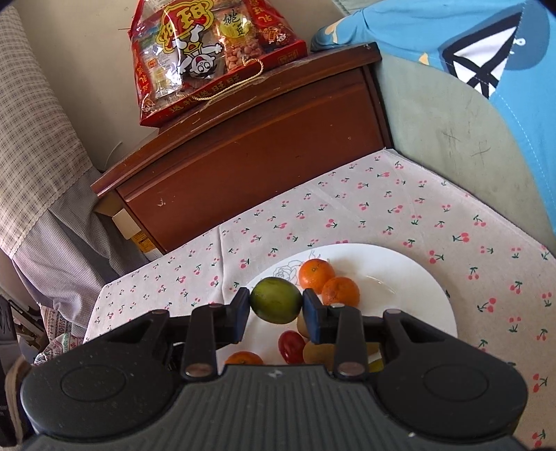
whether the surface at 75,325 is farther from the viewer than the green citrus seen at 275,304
Yes.
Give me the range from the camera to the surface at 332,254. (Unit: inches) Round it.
10
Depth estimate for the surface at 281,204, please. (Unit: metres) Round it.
0.37
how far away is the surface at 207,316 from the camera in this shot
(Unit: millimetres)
86
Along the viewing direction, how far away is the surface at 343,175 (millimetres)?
358
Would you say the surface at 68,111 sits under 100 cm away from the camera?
Yes.
